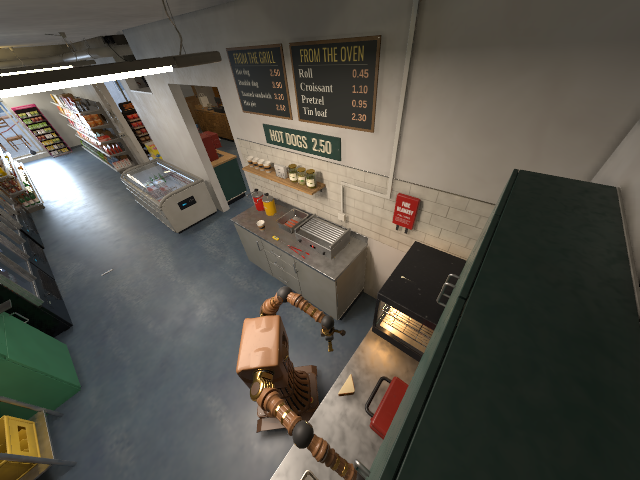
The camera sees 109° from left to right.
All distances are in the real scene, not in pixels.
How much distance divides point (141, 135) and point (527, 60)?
325.95 inches

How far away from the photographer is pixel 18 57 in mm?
4184

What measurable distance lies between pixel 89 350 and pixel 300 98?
3644 mm

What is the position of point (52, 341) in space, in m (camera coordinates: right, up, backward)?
(-2.972, -1.128, -2.543)

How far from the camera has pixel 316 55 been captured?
5.352ft

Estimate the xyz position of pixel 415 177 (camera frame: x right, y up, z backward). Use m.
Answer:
(0.704, 0.460, -1.687)

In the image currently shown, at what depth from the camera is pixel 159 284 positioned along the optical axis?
3369 mm

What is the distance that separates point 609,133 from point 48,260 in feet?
22.08

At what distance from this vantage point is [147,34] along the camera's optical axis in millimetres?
2846

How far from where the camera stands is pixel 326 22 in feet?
4.87

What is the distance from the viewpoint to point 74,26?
2.35 m

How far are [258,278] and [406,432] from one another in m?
3.12

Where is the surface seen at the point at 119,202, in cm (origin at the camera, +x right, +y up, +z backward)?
(-466.6, 87.3, -532.8)

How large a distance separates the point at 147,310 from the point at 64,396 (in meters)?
1.02

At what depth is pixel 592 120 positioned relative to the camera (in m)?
1.02

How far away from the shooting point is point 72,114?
646.3 centimetres

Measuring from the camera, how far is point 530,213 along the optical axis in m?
0.76

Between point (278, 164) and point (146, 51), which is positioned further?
point (146, 51)

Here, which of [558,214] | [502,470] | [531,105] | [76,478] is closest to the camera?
[502,470]

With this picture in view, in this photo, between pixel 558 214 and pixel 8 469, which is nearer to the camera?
pixel 558 214

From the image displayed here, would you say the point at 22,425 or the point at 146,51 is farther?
the point at 146,51

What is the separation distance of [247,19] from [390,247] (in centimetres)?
227.8

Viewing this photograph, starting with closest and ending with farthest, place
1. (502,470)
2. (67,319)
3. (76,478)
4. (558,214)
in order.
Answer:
(502,470), (558,214), (76,478), (67,319)
